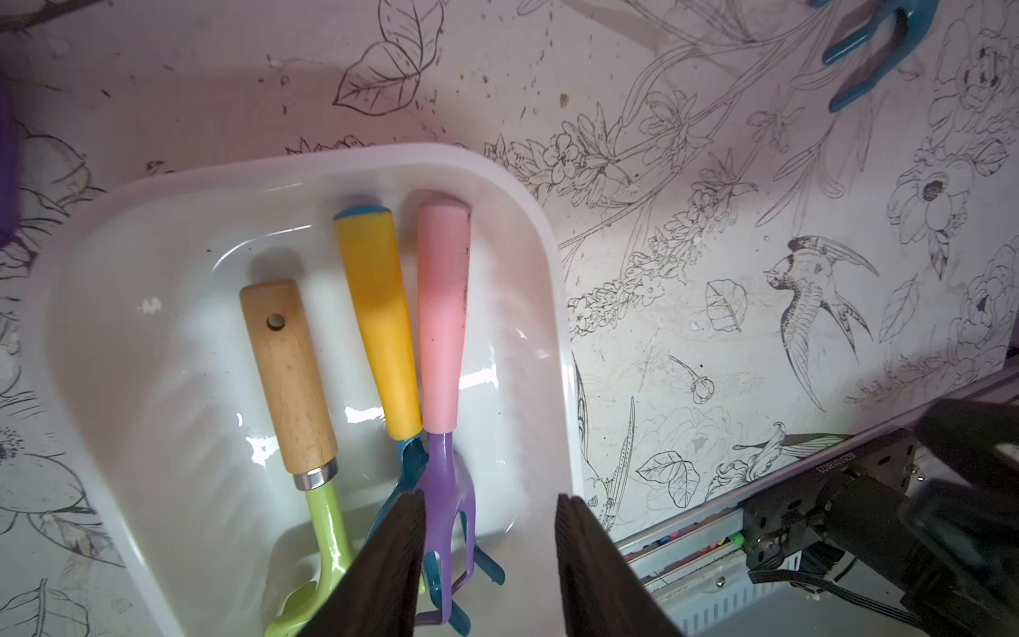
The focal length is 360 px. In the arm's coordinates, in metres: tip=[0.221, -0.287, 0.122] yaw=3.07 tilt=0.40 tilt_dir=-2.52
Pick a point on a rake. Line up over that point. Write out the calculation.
Rake: pixel (441, 330)
Where the gripper would land: (443, 394)
Offset right in the image ≈ 0.000 m
Offset up in the image ≈ 0.029 m
Image right, in the arm's axes = (cos(yaw), sin(yaw)) = (cos(3.07), sin(3.07)) = (-0.997, 0.072)
Image up, in the arm's axes = (-sin(yaw), cos(yaw)) = (-0.072, -0.997)
Move = offset right × image right + offset up × image up = 0.000 × (-0.997, 0.072) + 0.029 × (-0.072, -0.997) = (-0.002, -0.029) m
New position = tip + move = (0.221, -0.287) + (-0.002, -0.029) = (0.219, -0.316) m
Length of the move = √((-0.002)² + (-0.029)²) = 0.029 m
Already lined up (within 0.02 m)? 0.029 ≥ 0.02, so no
